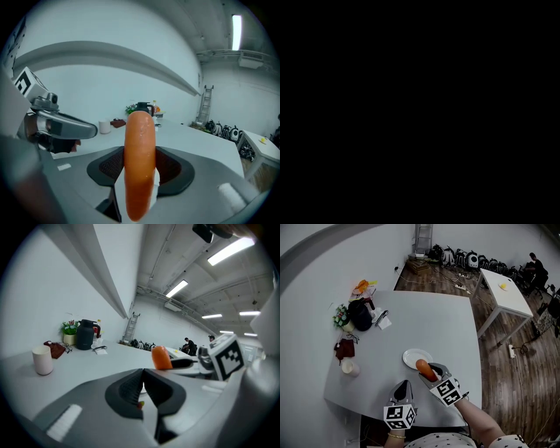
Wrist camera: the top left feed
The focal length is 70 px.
- depth from camera for the sausage at pixel x=140, y=140
Tell me briefly.
- I'd say 89 mm.
- What's the spatial distance between the sausage at pixel x=140, y=140 and the point at x=85, y=82? Tell me briefly.
- Approximately 698 mm.
- Give the 3D distance separating the point at x=134, y=160 and the point at x=89, y=74. Tell me briefly.
- Close to 734 mm.
- The point at x=149, y=84 and the point at x=160, y=99: which one is nearer to the camera? Tell me briefly.
- The closer one is the point at x=149, y=84.
- How far away does the point at x=134, y=160 sit from the point where this was shot? Tell me briefly.
- It's 80 mm away.
- How far does the point at x=131, y=169 lie from the point of view of this shot? Tell me briefly.
- Roughly 78 mm from the viewpoint.
- In three-dimensional space, how far apart are the point at x=160, y=99 and the point at x=149, y=84? Tell me briefly.
- Estimated: 316 mm.
- I want to know how far the point at x=126, y=157 is from the camera. Tell me briefly.
- I'd say 86 mm.
